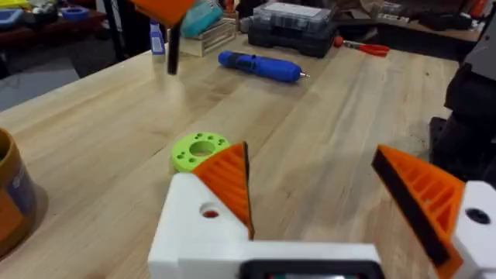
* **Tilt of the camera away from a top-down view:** 53°
